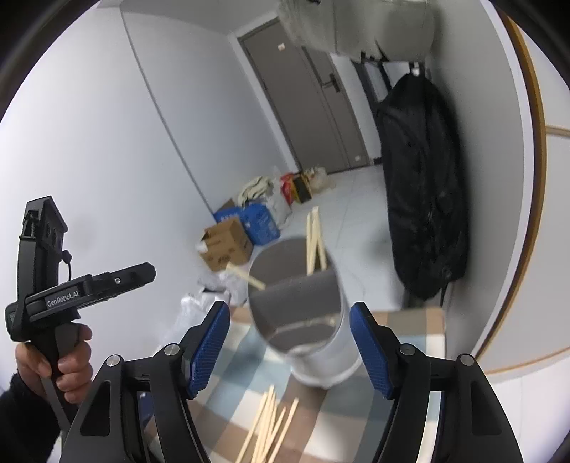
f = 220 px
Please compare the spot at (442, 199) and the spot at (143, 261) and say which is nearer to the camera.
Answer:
The spot at (442, 199), it seems.
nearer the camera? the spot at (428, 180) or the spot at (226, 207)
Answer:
Pretty sure it's the spot at (428, 180).
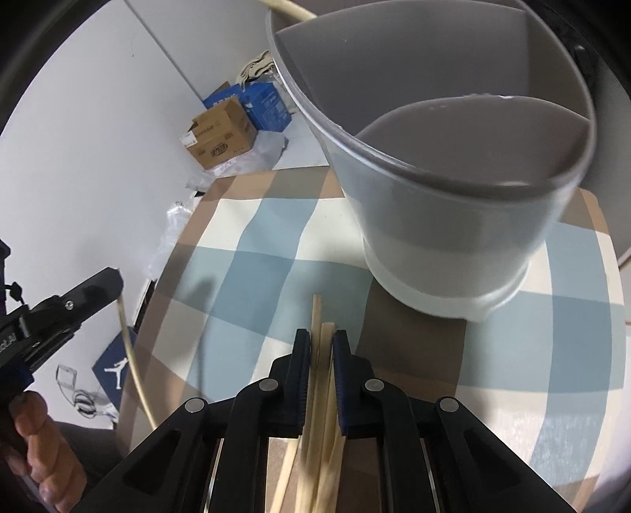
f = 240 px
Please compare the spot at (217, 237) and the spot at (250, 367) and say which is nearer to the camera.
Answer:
The spot at (250, 367), it seems.
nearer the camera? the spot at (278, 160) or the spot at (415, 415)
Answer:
Pretty sure it's the spot at (415, 415).
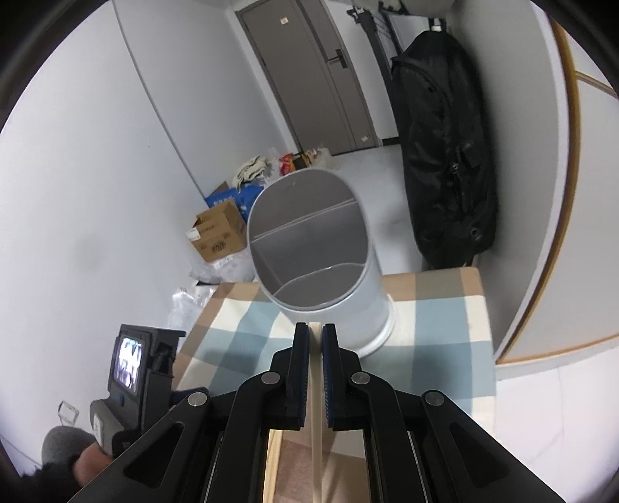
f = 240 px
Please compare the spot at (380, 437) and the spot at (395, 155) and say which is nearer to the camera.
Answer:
The spot at (380, 437), it seems.
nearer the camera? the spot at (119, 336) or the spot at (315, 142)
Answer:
Pretty sure it's the spot at (119, 336).
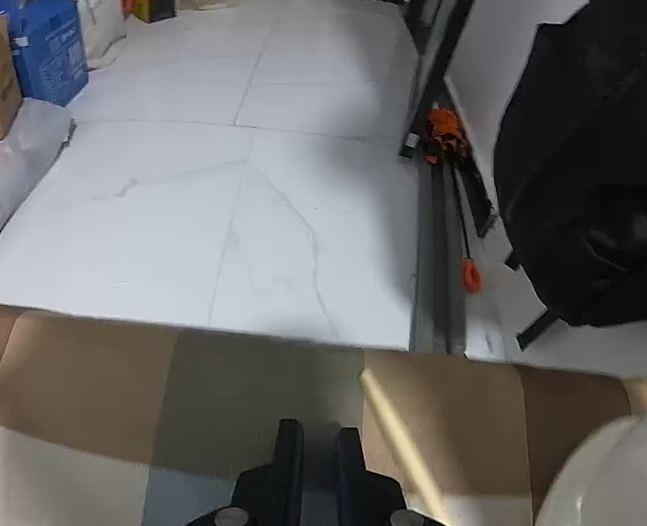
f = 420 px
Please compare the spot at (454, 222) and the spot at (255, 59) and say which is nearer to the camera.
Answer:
The spot at (454, 222), it seems.
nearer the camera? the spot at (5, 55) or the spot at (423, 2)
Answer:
Pretty sure it's the spot at (5, 55).
